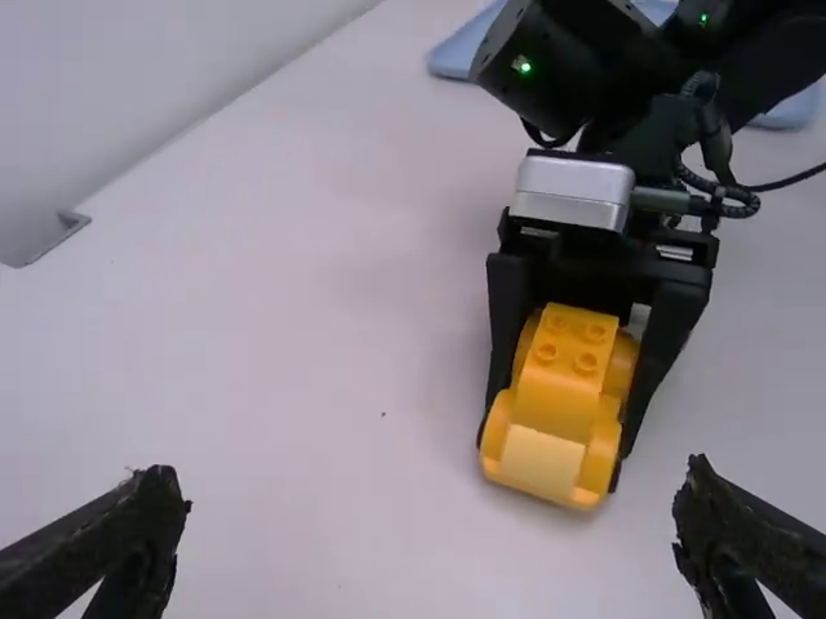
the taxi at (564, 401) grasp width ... 2.0 in.
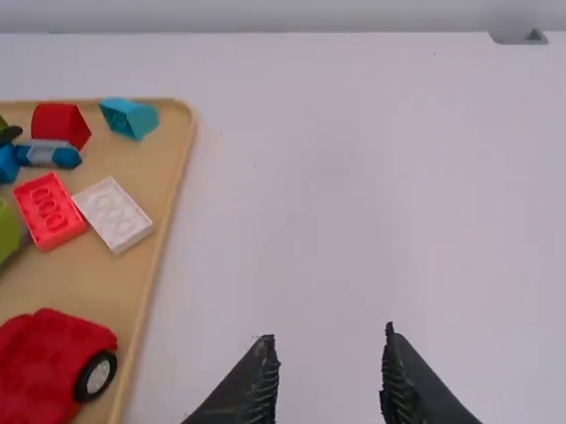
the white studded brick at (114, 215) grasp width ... 1.3 in.
